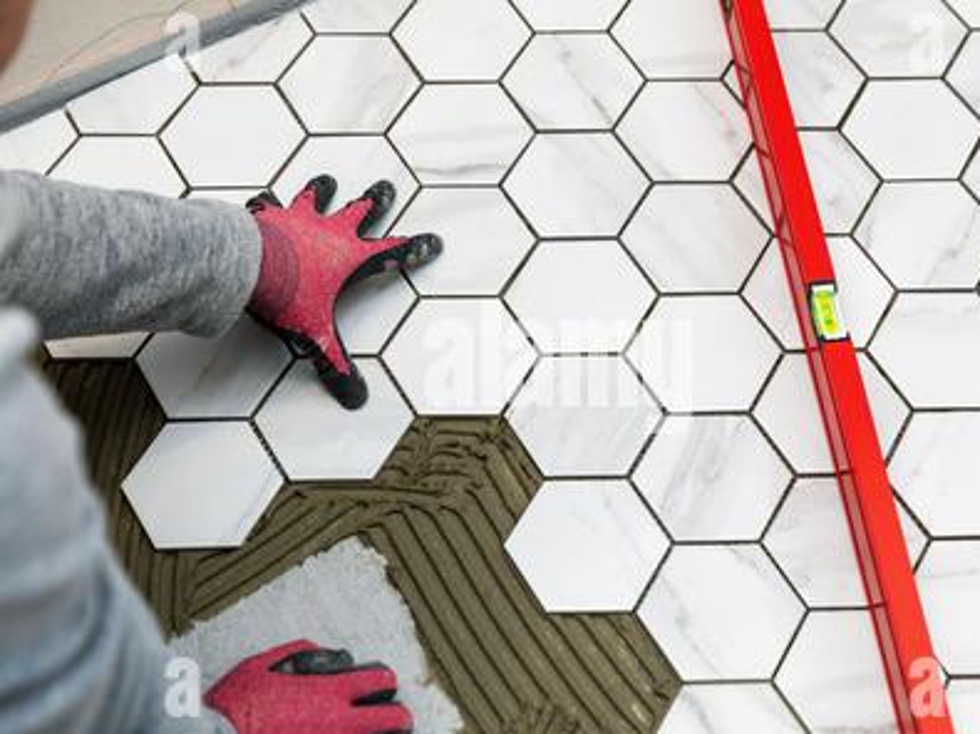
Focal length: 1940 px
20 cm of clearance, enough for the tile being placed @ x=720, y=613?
Yes.
